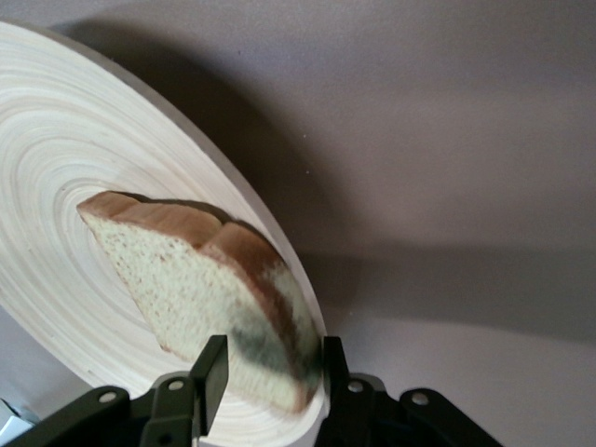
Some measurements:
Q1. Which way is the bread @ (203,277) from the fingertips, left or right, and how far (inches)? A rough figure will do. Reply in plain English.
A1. To line the gripper up with the bread @ (203,277), it needs to move 1 in to the left.

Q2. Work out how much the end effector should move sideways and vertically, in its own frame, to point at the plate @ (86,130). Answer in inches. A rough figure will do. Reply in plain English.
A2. Aligning the claw with the plate @ (86,130) in the tool frame takes 4 in to the left and 4 in up.

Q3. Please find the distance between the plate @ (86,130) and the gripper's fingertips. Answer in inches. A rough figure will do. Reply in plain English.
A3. The gap between the jaw tips and the plate @ (86,130) is about 6 in.

